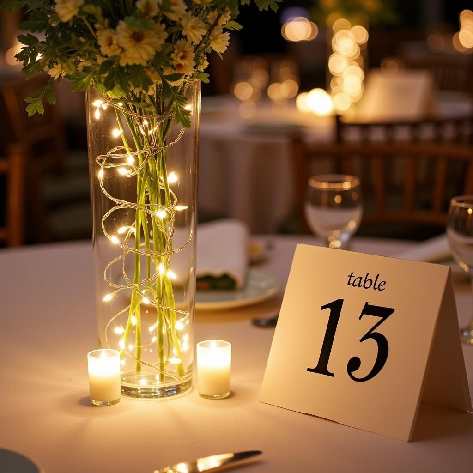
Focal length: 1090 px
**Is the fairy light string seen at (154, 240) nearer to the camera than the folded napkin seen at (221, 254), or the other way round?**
The fairy light string.

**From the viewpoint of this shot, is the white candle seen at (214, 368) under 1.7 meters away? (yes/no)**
Yes.

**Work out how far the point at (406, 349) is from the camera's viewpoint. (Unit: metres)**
Approximately 1.15 meters.

